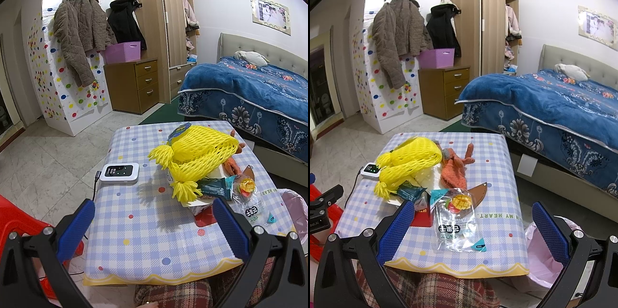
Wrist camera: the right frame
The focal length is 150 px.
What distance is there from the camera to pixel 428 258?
0.222 metres

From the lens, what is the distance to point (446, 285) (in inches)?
7.10

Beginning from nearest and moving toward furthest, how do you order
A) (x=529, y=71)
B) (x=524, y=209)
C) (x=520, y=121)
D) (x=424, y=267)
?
(x=424, y=267), (x=520, y=121), (x=524, y=209), (x=529, y=71)

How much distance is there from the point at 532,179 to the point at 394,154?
65.6cm

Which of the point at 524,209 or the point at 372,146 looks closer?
the point at 524,209

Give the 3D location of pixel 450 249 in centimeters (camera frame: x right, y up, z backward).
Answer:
(-2.9, -18.1, -23.9)

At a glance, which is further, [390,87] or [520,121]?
[390,87]

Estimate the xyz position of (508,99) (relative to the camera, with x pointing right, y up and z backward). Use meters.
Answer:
(0.177, 0.221, -0.553)

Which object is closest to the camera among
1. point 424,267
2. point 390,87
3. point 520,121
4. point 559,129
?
point 424,267

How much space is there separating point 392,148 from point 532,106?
556 mm

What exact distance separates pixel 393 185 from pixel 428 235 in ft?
0.406

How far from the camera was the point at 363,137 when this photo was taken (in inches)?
58.77

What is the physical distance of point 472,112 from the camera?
0.717 m

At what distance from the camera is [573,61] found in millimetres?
1405

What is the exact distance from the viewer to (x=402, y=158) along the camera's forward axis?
11.33 inches

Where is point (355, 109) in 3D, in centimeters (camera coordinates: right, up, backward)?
(-222.9, 93.2, -231.2)

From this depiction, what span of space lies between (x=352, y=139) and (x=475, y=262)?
1.997 metres

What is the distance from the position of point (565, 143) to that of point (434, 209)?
20.40 inches

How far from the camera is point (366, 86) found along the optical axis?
120.3 centimetres

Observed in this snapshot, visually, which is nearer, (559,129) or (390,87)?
(559,129)

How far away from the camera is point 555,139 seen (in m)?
0.498

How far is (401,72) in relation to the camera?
119.9cm

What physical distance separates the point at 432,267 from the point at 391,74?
146.5 cm
